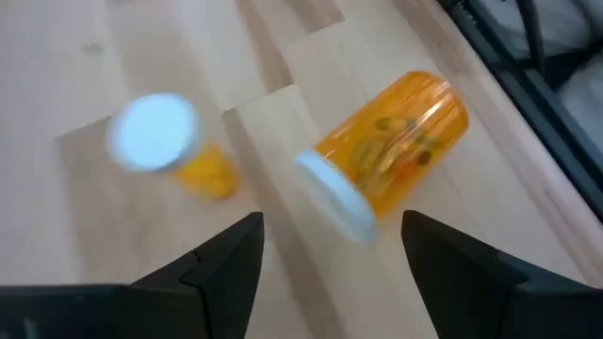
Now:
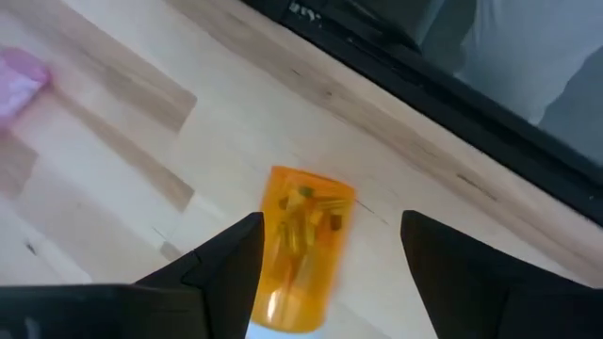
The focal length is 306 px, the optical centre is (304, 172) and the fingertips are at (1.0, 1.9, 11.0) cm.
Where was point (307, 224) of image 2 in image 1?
[390, 152]
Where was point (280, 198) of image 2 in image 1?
[382, 116]
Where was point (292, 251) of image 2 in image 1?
[361, 167]
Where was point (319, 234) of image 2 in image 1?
[396, 168]
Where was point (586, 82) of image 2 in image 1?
out of view
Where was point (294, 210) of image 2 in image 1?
[387, 134]
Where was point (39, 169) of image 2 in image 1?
out of view
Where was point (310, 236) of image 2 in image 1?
[386, 163]
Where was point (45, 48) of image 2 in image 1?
out of view
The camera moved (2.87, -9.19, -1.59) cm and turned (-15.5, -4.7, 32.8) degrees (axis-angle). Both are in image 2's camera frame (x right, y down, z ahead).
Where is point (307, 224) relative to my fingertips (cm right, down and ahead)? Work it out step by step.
Same point in image 1: (390, 152)
Lens distortion: small
Corrected for the turn = (390, 152) rotated by (15.5, 4.7, -32.8) degrees = (372, 11)
Disparity in y = 11 − 224 = -213 px
Pixels from centre = 11 − 172 = -161 px
Depth = (focal length × move down − pixels from centre × move ahead) ÷ disparity = (306 × (-9.19) − (-161) × (-1.59)) ÷ (-213) = (-2812.14 − 255.99) ÷ (-213) = -3068.13 ÷ (-213) = 14.4 cm
Right of the camera = (x − centre x) × depth ÷ focal length = (307 − 304) × 14.4 ÷ 306 = 0.1 cm
Down from the camera = (y − centre y) × depth ÷ focal length = (224 − 172) × 14.4 ÷ 306 = 2.4 cm
Offset = (right, down, depth) − fingertips = (0.1, 2.4, 14.4) − (1.0, 1.9, 11.0) = (-0.9, 0.5, 3.4) cm
Between the fingers? no
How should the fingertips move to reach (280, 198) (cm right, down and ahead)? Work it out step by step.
Same point in image 1: (382, 116)
Lens distortion: small
Corrected for the turn = (382, 116) rotated by (15.5, 4.7, -32.8) degrees = (344, -21)
Disparity in y = -21 − 198 = -219 px
Pixels from centre = -21 − 172 = -193 px
Depth = (focal length × move down − pixels from centre × move ahead) ÷ disparity = (306 × (-9.19) − (-193) × (-1.59)) ÷ (-219) = (-2812.14 − 306.87) ÷ (-219) = -3119.01 ÷ (-219) = 14.2 cm
Right of the camera = (x − centre x) × depth ÷ focal length = (280 − 304) × 14.2 ÷ 306 = -1.1 cm
Down from the camera = (y − centre y) × depth ÷ focal length = (198 − 172) × 14.2 ÷ 306 = 1.2 cm
Offset = (right, down, depth) − fingertips = (-1.1, 1.2, 14.2) − (1.0, 1.9, 11.0) = (-2.1, -0.7, 3.2) cm
Between the fingers? no
